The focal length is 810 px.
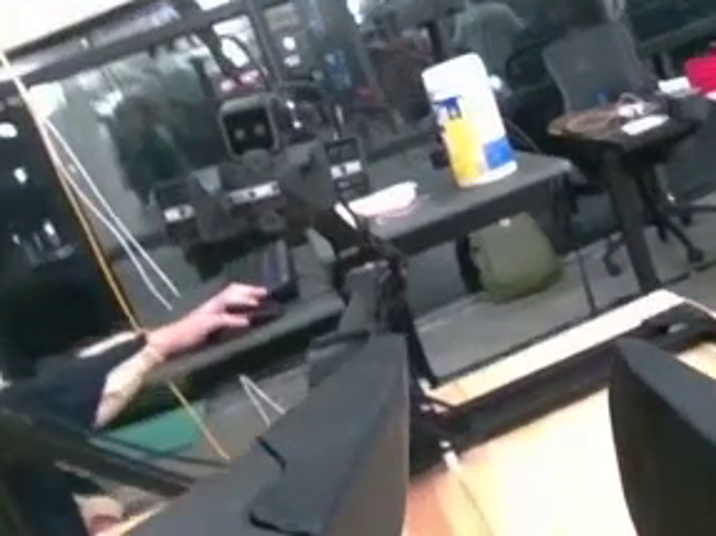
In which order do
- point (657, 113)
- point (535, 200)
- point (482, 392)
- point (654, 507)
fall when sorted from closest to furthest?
point (654, 507)
point (482, 392)
point (535, 200)
point (657, 113)

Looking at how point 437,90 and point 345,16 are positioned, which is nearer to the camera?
point 437,90

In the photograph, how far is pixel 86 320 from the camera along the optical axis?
3679 millimetres

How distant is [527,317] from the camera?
3.468m

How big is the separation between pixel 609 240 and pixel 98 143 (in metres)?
2.388

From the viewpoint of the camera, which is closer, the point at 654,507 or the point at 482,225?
the point at 654,507

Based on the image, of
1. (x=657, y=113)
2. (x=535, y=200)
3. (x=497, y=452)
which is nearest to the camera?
(x=497, y=452)

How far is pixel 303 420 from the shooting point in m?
0.082

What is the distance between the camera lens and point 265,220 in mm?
698

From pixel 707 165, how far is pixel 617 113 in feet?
4.844

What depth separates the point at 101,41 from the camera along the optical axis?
134.26 inches

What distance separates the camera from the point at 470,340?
11.387 ft

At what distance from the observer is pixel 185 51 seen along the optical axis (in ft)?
11.354

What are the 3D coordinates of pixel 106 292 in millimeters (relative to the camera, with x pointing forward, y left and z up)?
(3665, 1080, -103)

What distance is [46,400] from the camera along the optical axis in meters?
1.362

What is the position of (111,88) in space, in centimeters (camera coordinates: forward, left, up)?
(346.5, 101.7, 75.1)

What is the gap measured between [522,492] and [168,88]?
3068 mm

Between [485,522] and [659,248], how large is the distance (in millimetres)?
3134

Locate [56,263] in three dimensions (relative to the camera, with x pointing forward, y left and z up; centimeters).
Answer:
(362.0, 127.7, 2.7)

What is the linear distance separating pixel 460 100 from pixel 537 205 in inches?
8.68

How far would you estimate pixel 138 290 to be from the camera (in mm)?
3649

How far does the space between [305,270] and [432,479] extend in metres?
0.753

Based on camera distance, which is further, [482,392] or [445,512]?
[482,392]
